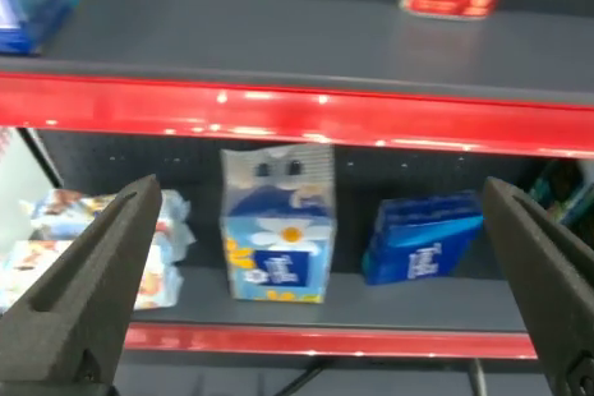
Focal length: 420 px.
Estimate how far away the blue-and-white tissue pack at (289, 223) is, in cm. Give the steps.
Real size ≈ 13.7 cm
Edges: (221, 223), (335, 223)
Size in the image = 335 − 221 = 114 px
Depth = focal length × real size ÷ size in the image = 420 × 13.7 ÷ 114 = 50.5 cm
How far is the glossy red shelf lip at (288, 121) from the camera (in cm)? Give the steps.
Real size ≈ 3.7 cm
Edges: (287, 139), (290, 88)
Size in the image = √((290 − 287)² + (139 − 88)²) = 51 px
Depth = focal length × real size ÷ size in the image = 420 × 3.7 ÷ 51 = 30.5 cm
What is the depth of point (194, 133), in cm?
31.5
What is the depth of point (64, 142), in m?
0.748
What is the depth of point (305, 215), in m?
0.508
